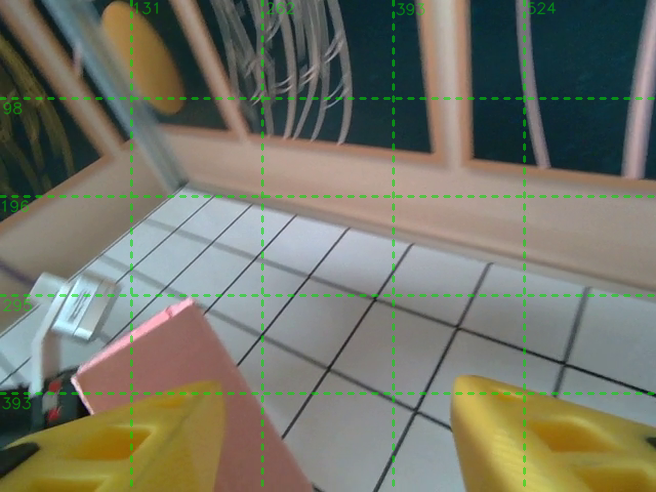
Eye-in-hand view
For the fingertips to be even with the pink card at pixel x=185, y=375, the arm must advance two inches.
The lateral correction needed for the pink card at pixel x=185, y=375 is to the left.
